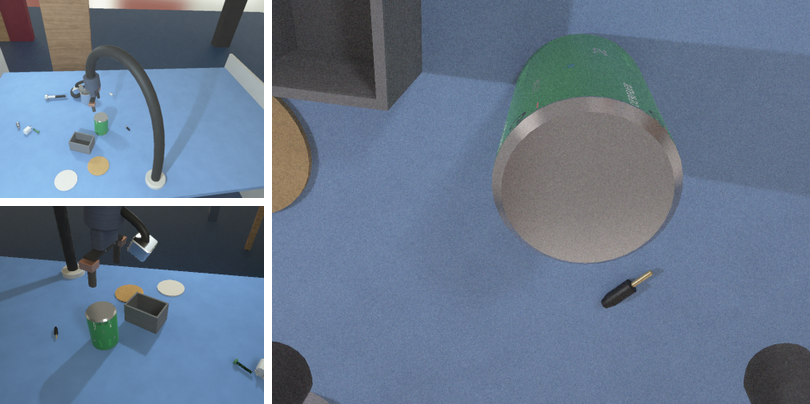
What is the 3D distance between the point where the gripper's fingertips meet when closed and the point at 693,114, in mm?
224

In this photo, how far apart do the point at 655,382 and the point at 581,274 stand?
0.431 ft

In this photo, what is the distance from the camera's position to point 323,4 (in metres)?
0.257

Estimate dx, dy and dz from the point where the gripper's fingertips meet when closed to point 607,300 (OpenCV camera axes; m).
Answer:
(0.051, 0.037, 0.250)

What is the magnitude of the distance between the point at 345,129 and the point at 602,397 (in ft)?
0.967

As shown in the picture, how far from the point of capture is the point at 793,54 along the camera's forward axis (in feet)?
0.856

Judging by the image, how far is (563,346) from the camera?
383 millimetres

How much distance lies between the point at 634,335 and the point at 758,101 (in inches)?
7.75

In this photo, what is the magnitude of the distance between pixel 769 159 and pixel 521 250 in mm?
170

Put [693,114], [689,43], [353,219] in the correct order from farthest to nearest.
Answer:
[353,219]
[693,114]
[689,43]

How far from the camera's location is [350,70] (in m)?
0.248

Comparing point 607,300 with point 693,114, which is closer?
point 693,114

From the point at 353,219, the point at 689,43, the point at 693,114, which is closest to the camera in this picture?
the point at 689,43

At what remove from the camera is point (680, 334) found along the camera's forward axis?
1.222 ft

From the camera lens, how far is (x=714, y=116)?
28.1cm

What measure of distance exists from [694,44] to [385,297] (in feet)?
0.895

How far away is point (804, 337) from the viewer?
369mm

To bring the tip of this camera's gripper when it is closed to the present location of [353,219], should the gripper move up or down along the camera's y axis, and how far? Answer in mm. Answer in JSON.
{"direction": "up", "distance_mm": 22}

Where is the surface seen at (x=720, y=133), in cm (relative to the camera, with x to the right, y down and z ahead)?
(10.7, -4.0, 28.7)

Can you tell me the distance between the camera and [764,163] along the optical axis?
0.295 m

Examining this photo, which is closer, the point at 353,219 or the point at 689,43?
the point at 689,43

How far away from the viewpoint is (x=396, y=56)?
0.225 m

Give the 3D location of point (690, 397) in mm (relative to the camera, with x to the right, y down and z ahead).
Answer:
(127, 167, 410)

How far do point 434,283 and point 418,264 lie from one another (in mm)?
19

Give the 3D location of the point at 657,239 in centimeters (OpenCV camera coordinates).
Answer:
(7.9, 2.5, 32.7)
